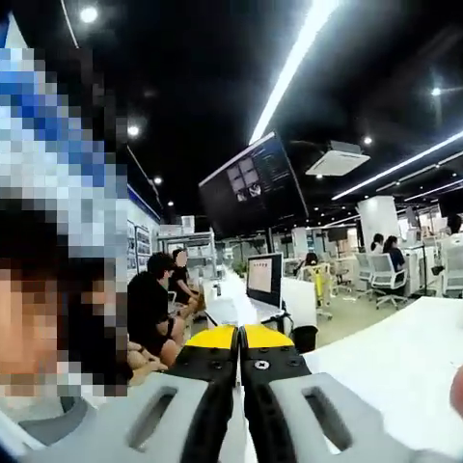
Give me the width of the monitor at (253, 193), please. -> roughly 34.9 centimetres
